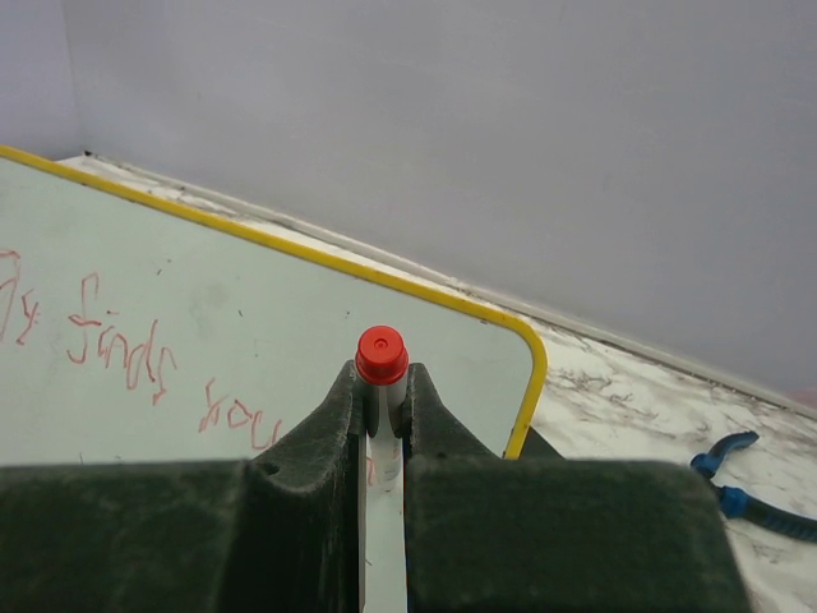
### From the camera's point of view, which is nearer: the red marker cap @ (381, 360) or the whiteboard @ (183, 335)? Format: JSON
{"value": "red marker cap"}

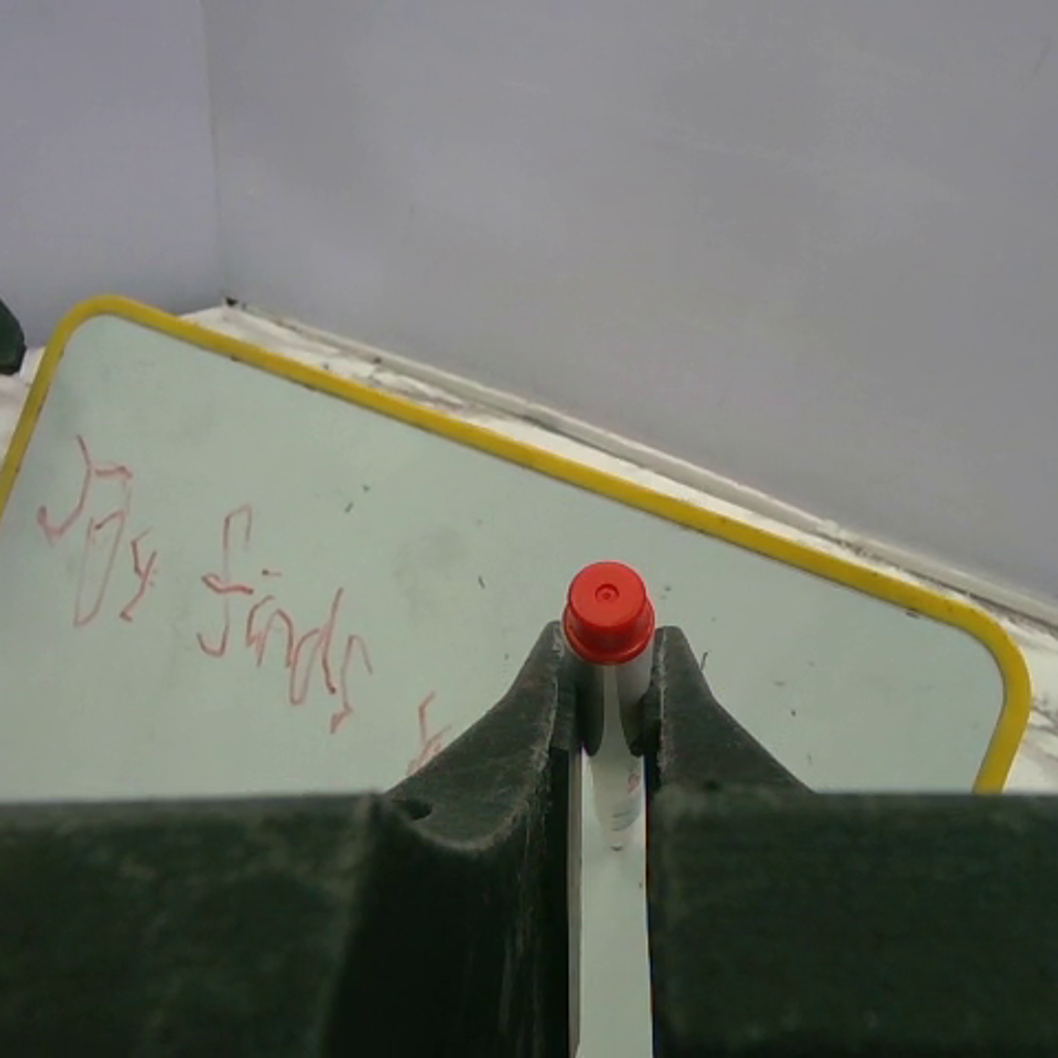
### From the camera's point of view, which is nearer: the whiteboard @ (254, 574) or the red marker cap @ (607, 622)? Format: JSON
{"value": "red marker cap"}

